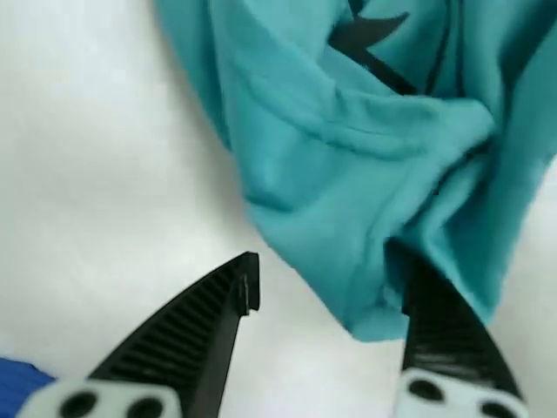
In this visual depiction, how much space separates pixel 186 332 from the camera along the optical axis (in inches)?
3.73

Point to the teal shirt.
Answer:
(349, 174)

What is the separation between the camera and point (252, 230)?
0.207 m

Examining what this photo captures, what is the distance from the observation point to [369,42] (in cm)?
16.9

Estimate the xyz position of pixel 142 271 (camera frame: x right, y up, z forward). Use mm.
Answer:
(-75, -35, 216)

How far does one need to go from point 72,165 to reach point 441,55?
182 millimetres

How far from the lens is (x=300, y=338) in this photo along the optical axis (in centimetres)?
22.3

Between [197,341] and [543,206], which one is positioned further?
[543,206]

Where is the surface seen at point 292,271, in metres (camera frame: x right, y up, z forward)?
(0.008, -0.035, 0.212)

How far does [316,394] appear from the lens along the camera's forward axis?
23.2cm

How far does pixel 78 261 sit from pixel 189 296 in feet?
0.456

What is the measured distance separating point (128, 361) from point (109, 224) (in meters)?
0.140

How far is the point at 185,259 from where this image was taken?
21.3 cm

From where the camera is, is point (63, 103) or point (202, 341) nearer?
point (202, 341)

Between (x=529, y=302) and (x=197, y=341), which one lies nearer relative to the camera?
(x=197, y=341)

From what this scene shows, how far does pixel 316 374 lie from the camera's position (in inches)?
9.00

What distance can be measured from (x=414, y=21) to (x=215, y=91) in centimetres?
9.0

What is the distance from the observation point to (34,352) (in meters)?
0.233
